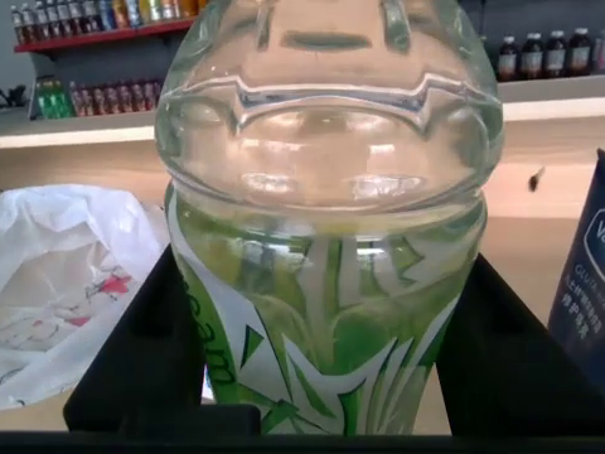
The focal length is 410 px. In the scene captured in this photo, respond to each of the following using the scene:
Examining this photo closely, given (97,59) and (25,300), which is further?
(97,59)

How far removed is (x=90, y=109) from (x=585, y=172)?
85.62 inches

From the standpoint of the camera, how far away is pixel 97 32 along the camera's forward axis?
1.967m

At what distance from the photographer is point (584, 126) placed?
0.495 m

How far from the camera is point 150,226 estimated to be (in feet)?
1.637

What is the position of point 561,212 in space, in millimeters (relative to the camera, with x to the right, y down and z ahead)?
(334, -19, 547)

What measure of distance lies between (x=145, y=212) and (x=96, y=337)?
0.612 feet

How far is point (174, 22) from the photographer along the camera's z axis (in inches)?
78.26

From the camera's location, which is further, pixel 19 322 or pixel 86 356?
pixel 19 322

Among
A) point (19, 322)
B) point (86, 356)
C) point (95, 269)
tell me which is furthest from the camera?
point (95, 269)

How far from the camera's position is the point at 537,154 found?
0.522m

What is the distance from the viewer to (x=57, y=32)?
1.956 meters

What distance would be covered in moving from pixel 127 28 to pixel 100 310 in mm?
1943

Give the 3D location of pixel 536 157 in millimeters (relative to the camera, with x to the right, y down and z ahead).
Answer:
(290, -87, 524)

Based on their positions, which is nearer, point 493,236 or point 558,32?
point 493,236

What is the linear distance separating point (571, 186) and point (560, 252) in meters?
0.106

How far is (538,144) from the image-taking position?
1.690 feet

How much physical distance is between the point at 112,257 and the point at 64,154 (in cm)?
30.6

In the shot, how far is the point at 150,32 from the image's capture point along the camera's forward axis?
6.539 feet

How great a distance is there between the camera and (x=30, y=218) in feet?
1.763

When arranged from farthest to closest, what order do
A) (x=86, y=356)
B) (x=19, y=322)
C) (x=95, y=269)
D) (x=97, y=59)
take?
(x=97, y=59), (x=95, y=269), (x=19, y=322), (x=86, y=356)

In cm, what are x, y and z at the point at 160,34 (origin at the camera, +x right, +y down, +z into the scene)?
(-73.6, -99.6, 210.2)

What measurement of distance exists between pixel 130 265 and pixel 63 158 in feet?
1.168
